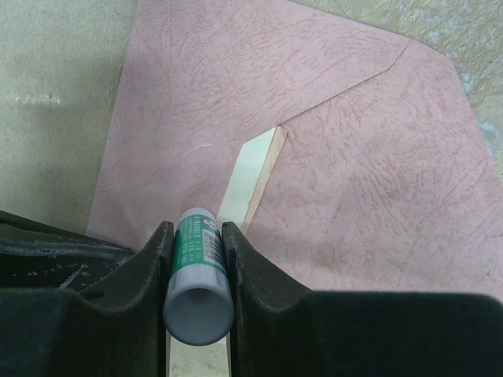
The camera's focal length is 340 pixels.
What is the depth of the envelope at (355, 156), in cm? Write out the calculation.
True size ≈ 17.6 cm
Edges: (115, 104), (501, 189)
Size in pixels = √((501 − 115)² + (189 − 104)²) = 395 px
Depth = focal length × true size ÷ size in pixels = 340 × 17.6 ÷ 395 = 15.1 cm
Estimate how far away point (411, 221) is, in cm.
15.6
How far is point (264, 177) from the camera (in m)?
0.16
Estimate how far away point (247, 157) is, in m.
0.16
